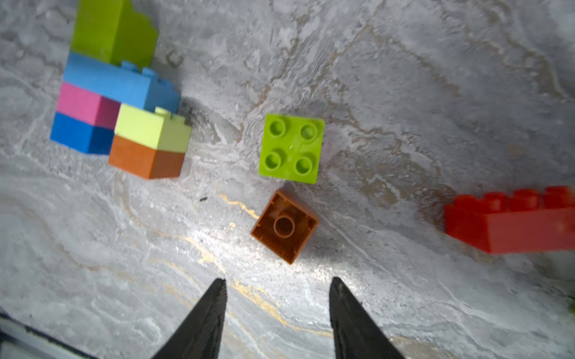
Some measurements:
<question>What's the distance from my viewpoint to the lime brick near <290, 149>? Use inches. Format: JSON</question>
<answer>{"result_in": 4.1}</answer>
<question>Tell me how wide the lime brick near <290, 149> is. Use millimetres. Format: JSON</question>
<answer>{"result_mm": 31}</answer>
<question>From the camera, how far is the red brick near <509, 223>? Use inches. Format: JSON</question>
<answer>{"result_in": 4.0}</answer>
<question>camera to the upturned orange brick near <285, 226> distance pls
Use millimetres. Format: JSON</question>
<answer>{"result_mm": 129}</answer>
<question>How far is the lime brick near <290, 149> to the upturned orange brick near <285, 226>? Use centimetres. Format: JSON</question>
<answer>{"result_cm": 5.0}</answer>
